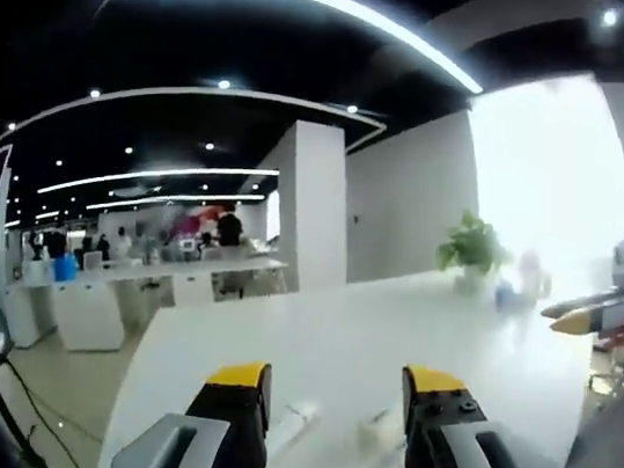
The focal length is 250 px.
**Question:** When you look at this picture and think about how far things are from the camera, which would you say is nearer, the white worktop near (338, 323) or the point at (233, 116)?
**Answer:** white worktop near (338, 323)

**Question:** When you look at this picture and think about how far things are from the camera, which would you say is nearer, the point at (432, 151) or the point at (380, 143)?
**Answer:** point at (432, 151)

**Question:** When you look at this picture and think about how far things are from the camera, which would you say is nearer, the point at (173, 134) or the point at (387, 60)?
**Answer:** point at (387, 60)

**Question:** Does the point at (401, 227) lie beyond 700cm of the camera? (Y/N)
**Answer:** N.

**Question:** So how far away from us is the point at (317, 255) in this picture, in centimeters? Digits only.
**Answer:** 283

